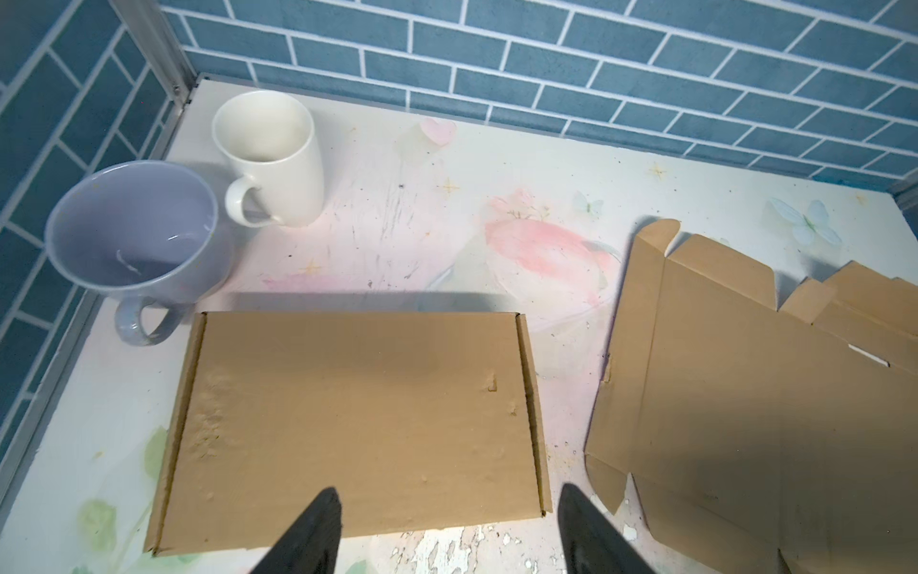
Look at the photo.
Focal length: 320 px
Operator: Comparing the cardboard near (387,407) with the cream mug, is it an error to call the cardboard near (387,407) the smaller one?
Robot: Yes
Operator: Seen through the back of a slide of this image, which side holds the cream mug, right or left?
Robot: Right
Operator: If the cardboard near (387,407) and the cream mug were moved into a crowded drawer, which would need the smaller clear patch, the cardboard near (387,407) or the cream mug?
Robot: The cream mug
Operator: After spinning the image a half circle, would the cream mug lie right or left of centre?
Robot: Right
